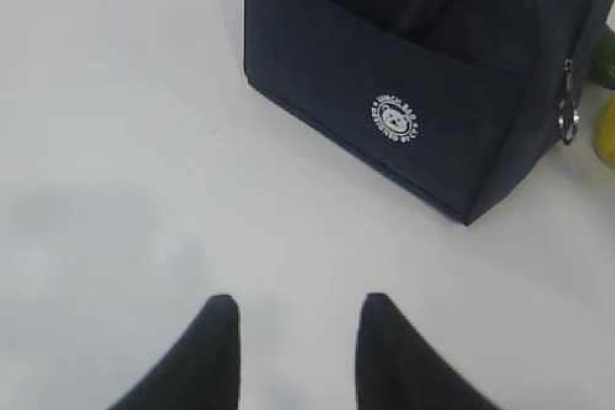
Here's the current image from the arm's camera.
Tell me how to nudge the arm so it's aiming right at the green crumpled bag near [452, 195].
Not visible
